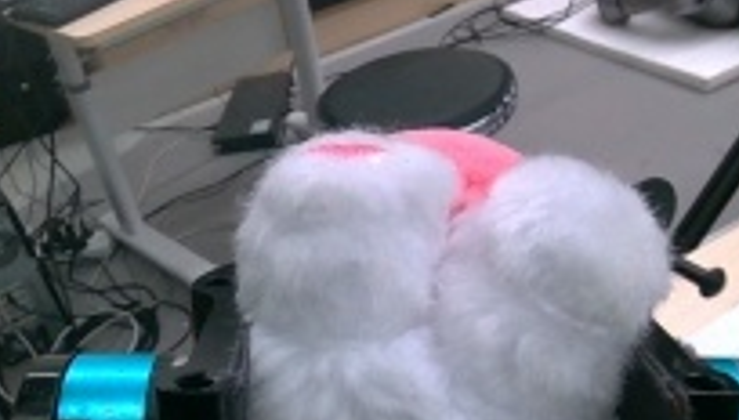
What distance separates point [599, 143] from the camera? Reply in plain English.
=> Looks like 1.94 m.
What depth would a depth sensor at the camera report for point [436, 360]? Reply in plain English.
=> 0.08 m from the camera.
Which is closer: point [251, 124], point [382, 74]? Reply in plain English.
=> I'd say point [382, 74].
How much further away from here is point [447, 41] than point [451, 88]? Reply in plain English.
=> My estimate is 1.41 m.
